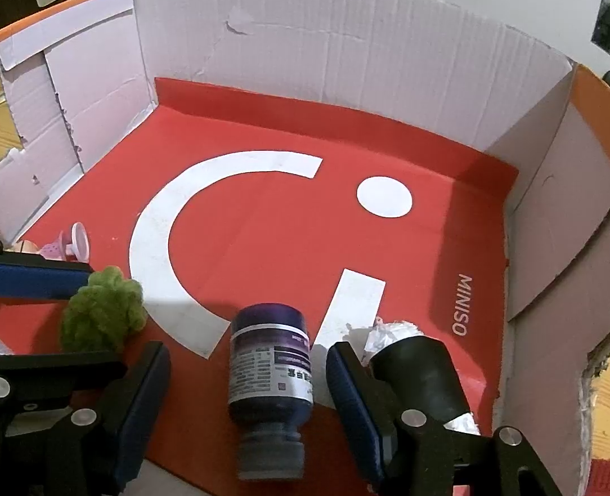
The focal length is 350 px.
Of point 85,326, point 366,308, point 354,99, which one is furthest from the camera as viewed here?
point 354,99

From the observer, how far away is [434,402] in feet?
0.32

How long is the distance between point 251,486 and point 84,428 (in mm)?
70

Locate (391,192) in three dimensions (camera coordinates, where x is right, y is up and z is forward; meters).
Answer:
(0.053, 0.034, 0.203)

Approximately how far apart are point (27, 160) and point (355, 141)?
8.54 inches

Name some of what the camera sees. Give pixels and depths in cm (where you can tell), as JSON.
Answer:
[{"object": "dark purple bottle", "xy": [270, 368]}, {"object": "small pink toy shoe", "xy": [68, 245], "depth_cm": 15.1}, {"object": "fuzzy green ball", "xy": [102, 310]}, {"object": "cardboard box", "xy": [333, 43], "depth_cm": 18.4}]

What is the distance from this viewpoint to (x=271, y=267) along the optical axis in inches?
6.48

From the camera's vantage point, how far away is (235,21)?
0.19 metres

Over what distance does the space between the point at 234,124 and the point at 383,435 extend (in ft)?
0.73

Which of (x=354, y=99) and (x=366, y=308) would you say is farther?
(x=354, y=99)

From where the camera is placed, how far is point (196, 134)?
0.744 feet

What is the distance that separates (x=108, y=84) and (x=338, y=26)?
0.16 metres

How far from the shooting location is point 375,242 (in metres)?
0.18

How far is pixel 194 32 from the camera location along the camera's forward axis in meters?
0.20

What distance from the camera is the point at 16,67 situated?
0.13 metres

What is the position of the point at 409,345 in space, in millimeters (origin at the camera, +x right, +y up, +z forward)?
(37, -33, 112)

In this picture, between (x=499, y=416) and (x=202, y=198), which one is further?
(x=202, y=198)

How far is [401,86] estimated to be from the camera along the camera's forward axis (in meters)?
0.19
